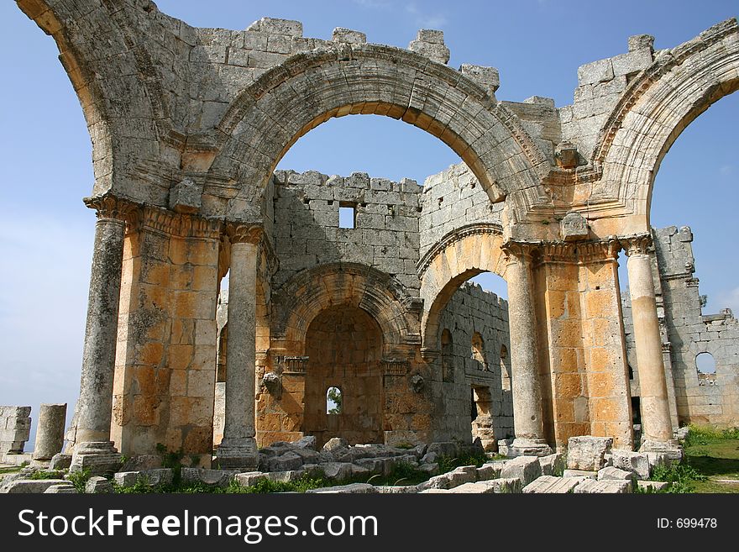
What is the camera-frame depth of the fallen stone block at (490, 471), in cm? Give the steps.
Edge pixels: (476, 471), (500, 471)
Physical size across the view ≈ 30.6 cm
Size in pixels = 500 - 476 = 24 px
Focal length ≈ 620 px
Distance from the camera = focal length * physical size / size in pixels = 620 * 30.6 / 24 = 790.5 cm
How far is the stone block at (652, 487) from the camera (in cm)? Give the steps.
Edge pixels: (636, 487), (668, 487)
Physical size across the view ≈ 36.7 cm
Size in pixels = 668 - 636 = 32 px
Distance from the camera = focal length * physical size / size in pixels = 620 * 36.7 / 32 = 711.1 cm
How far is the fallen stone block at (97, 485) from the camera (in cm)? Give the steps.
Edge pixels: (84, 488), (113, 488)
Physical size across the view ≈ 32.2 cm
Size in pixels = 113 - 84 = 29 px
Distance from the camera = focal length * physical size / size in pixels = 620 * 32.2 / 29 = 688.4 cm
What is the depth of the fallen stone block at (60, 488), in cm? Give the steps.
Edge pixels: (43, 492), (77, 490)
Physical size across the view ≈ 35.1 cm
Size in pixels = sqrt((77 - 43)^2 + (492 - 490)^2) = 34 px
Distance from the camera = focal length * physical size / size in pixels = 620 * 35.1 / 34 = 640.1 cm
